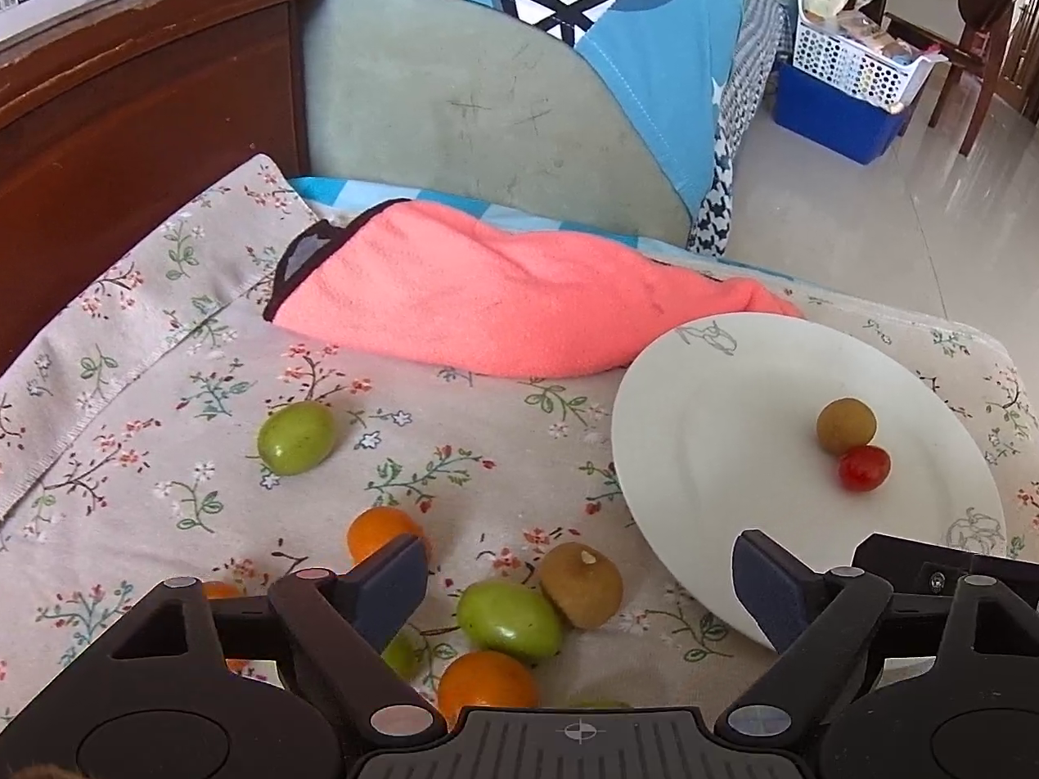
Q1. What would you say the width of the tan round fruit at x=579, y=578 is?
A) 1.6 centimetres
B) 3.1 centimetres
C) 0.8 centimetres
A1. B

Q2. Estimate the distance that separates the white plate at x=715, y=411 and the pink towel at x=420, y=281.
A) 16.5 centimetres
B) 10.5 centimetres
C) 6.7 centimetres
D) 4.3 centimetres
A2. A

Q3. For the log: distance between the red cherry tomato at x=865, y=466 and the tan round fruit at x=579, y=578?
A) 14.8 centimetres
B) 8.4 centimetres
C) 4.8 centimetres
A3. A

